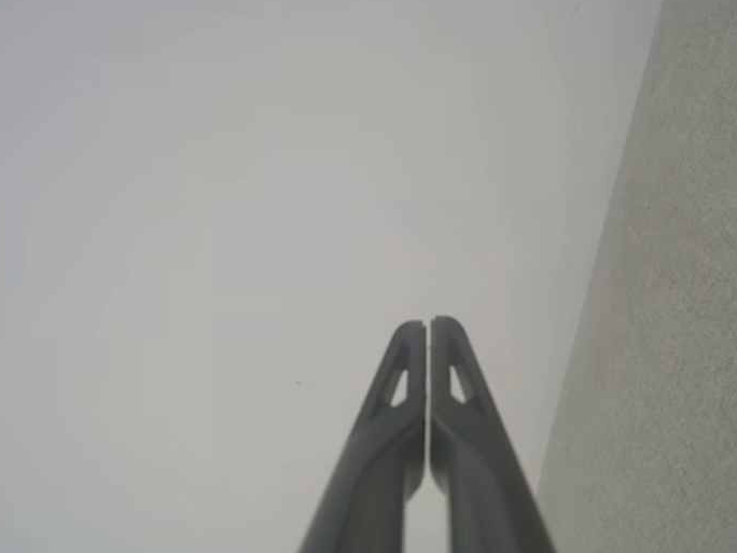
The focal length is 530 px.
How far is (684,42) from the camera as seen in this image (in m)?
0.261

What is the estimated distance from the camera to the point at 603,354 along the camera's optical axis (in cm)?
35.7

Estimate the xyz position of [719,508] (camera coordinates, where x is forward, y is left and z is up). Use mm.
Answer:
(215, -148, -98)

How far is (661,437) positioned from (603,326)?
107 mm

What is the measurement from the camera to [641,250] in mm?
305

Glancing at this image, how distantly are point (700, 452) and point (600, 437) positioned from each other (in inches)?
5.20

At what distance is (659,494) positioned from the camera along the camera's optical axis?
0.268 metres

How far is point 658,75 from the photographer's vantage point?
0.296 meters

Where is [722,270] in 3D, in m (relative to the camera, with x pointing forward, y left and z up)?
(0.214, -0.152, 0.002)

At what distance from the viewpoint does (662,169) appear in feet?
0.915

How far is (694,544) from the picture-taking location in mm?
233

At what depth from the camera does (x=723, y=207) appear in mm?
216

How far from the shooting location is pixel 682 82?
0.260 metres

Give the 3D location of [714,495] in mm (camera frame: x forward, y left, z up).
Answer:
(218, -148, -94)
